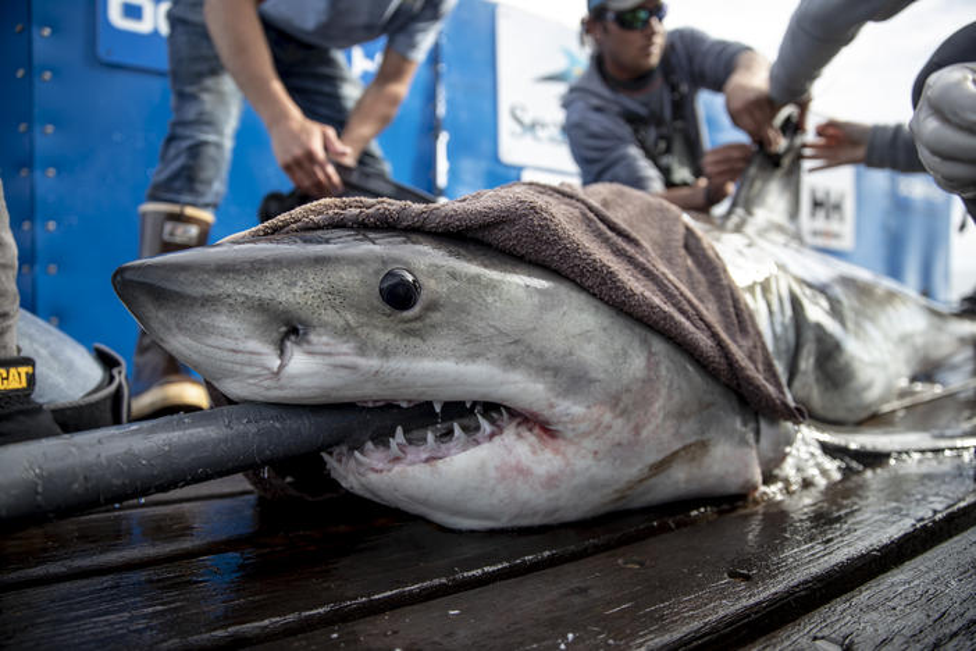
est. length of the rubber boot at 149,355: 36 cm.
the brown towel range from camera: 80 cm.
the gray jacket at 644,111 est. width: 52 cm.
